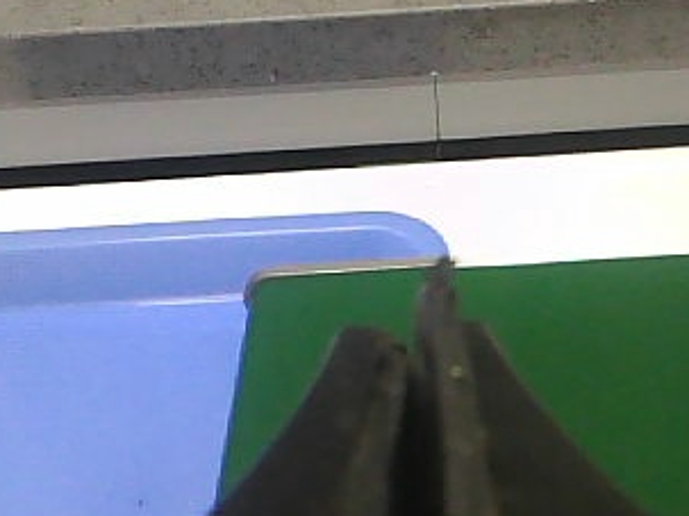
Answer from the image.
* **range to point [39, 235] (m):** 0.542
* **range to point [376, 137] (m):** 0.612
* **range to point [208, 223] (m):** 0.536
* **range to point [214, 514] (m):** 0.083
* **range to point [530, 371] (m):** 0.391
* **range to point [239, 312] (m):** 0.529
